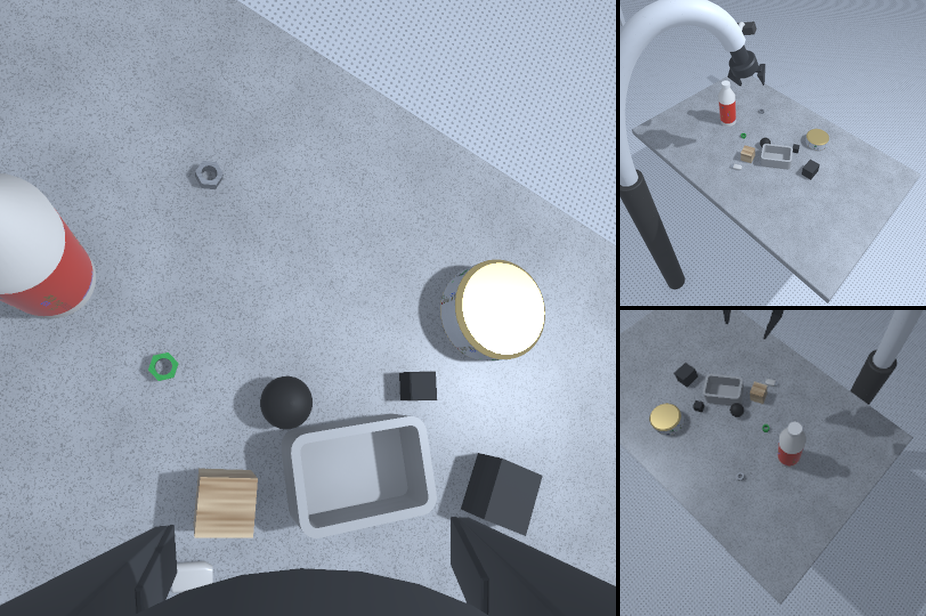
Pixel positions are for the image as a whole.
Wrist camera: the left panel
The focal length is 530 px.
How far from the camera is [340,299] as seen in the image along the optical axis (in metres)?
0.44

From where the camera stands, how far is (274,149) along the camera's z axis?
450 millimetres

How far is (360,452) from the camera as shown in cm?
42.6

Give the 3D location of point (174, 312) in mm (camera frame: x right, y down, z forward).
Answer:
(-104, 4, 412)

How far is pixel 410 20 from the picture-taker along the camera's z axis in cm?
153.5

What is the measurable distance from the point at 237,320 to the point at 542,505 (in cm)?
30.9

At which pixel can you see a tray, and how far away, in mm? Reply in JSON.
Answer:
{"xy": [357, 474], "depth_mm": 423}

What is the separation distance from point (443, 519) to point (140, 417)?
0.844ft

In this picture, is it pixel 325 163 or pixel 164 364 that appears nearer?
pixel 164 364

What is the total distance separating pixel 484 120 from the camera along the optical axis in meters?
1.54

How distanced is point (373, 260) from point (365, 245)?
0.01m

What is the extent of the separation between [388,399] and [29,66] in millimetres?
386

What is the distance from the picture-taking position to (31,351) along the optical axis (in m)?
0.39

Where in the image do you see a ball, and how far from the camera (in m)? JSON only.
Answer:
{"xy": [286, 401], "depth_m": 0.382}

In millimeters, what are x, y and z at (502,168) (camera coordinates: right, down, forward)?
(566, -407, 1533)

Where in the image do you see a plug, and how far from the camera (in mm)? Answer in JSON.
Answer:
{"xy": [192, 575], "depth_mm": 379}

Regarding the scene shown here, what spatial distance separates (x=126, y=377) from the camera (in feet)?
1.30

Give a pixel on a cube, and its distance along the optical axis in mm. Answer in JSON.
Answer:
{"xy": [225, 503], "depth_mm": 363}

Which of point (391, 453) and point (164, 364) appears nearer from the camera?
point (164, 364)

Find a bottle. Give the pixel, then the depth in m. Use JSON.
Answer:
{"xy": [0, 237], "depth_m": 0.250}

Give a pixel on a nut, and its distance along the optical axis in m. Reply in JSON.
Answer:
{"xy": [157, 360], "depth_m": 0.395}

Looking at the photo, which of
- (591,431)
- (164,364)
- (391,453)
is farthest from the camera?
(591,431)

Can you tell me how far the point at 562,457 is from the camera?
46.9cm
